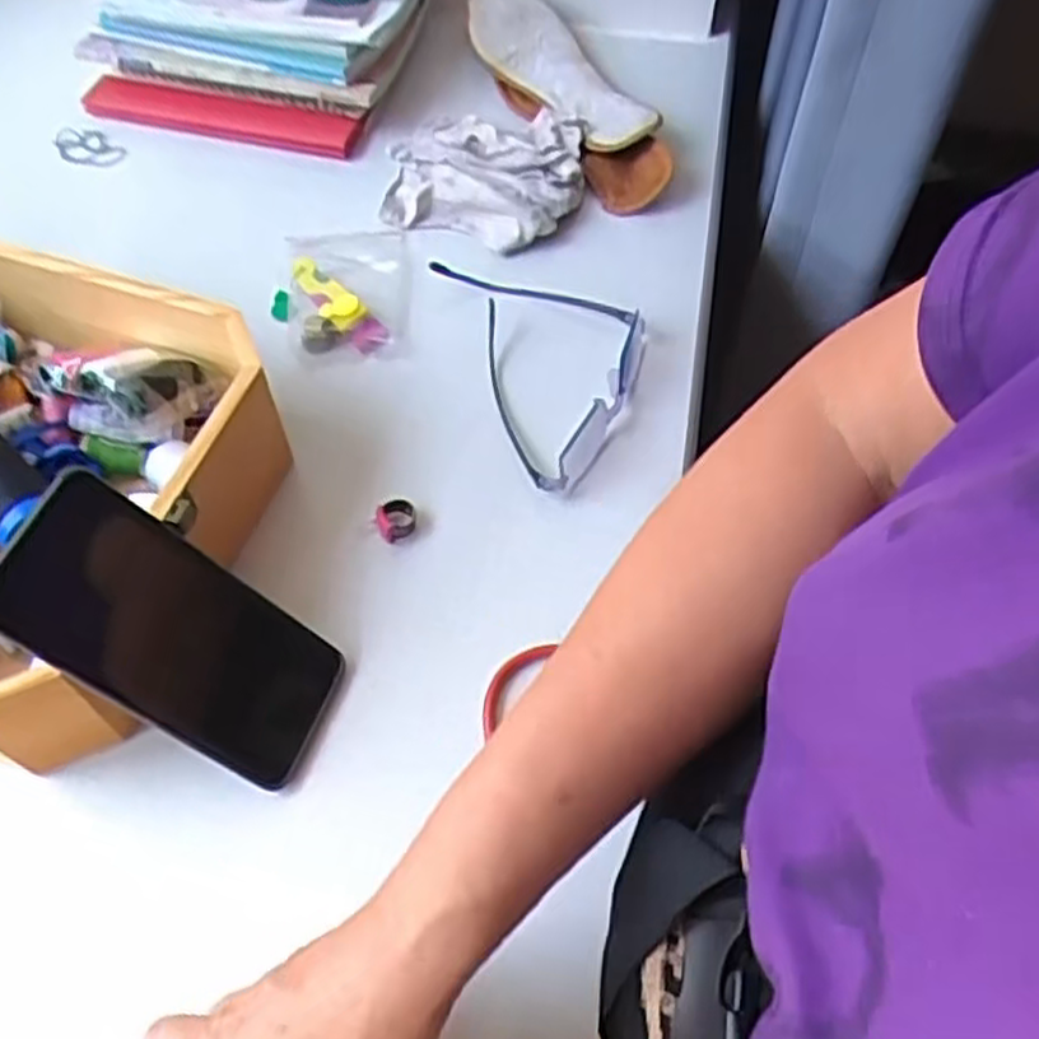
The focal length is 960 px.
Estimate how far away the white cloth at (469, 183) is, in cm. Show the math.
Endpoints: (384, 193), (584, 192)
True size ≈ 13.7 cm
Size in the image = √((584 − 384)² + (193 − 192)²) = 200 px
Distance = focal length × true size ÷ size in the image = 960 × 13.7 ÷ 200 = 65.8 cm
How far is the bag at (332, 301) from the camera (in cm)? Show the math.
Endpoints: (273, 294), (409, 293)
True size ≈ 8.8 cm
Size in the image = √((409 − 273)² + (294 − 293)²) = 136 px
Distance = focal length × true size ÷ size in the image = 960 × 8.8 ÷ 136 = 62.1 cm
